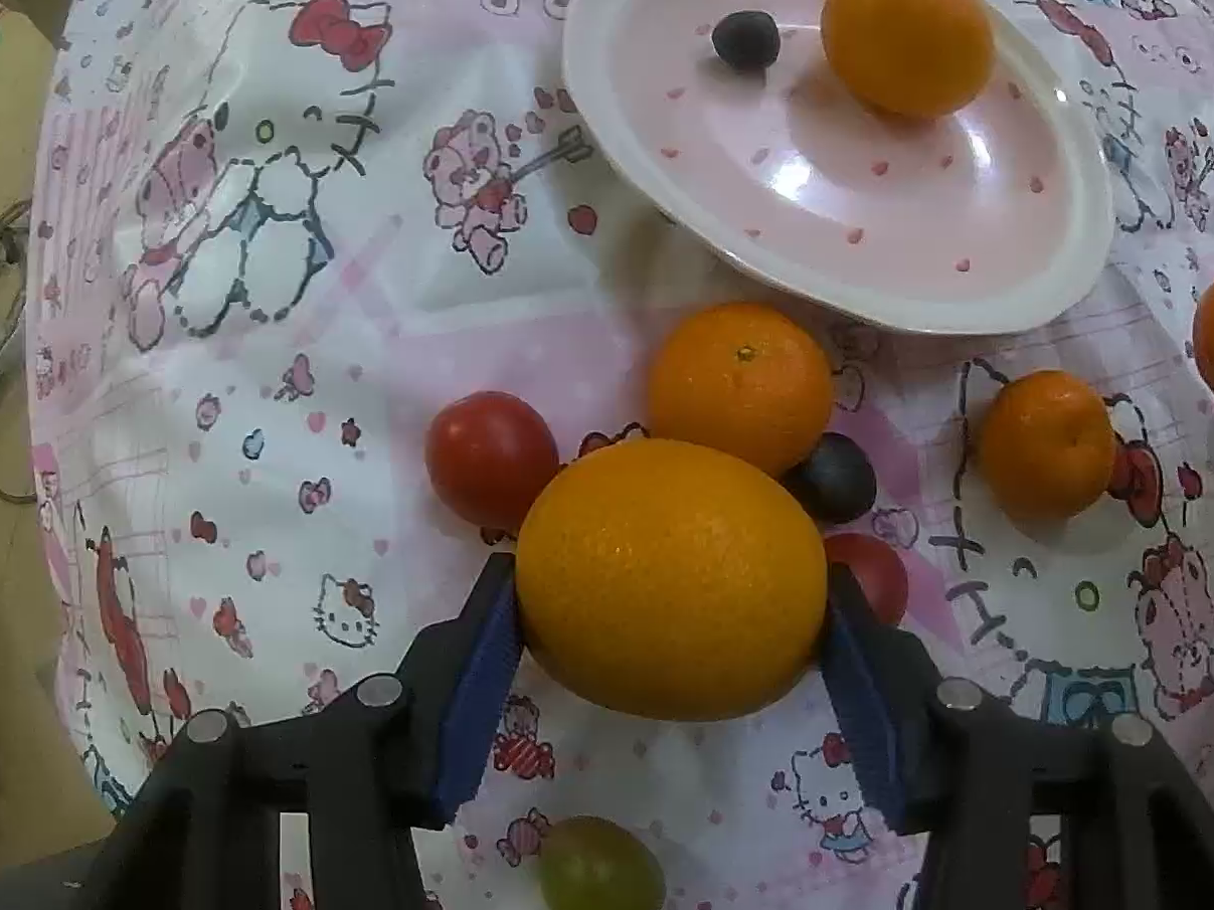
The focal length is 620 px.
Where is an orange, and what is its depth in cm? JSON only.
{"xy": [672, 571], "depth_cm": 9.4}
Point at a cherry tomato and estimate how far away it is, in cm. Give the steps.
Location: (488, 448)
Opposite edges: (450, 509), (524, 402)
Size in pixels = sqrt((524 - 450)^2 + (509 - 402)^2) = 130 px
Actual size: about 3.0 cm
Depth = focal length * actual size / size in pixels = 620 * 3.0 / 130 = 14.3 cm
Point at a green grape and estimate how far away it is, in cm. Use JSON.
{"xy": [599, 876], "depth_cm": 10.9}
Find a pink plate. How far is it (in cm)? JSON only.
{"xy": [968, 222], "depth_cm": 18.7}
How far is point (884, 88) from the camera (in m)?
0.179
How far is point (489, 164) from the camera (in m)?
0.163
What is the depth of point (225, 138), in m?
0.150
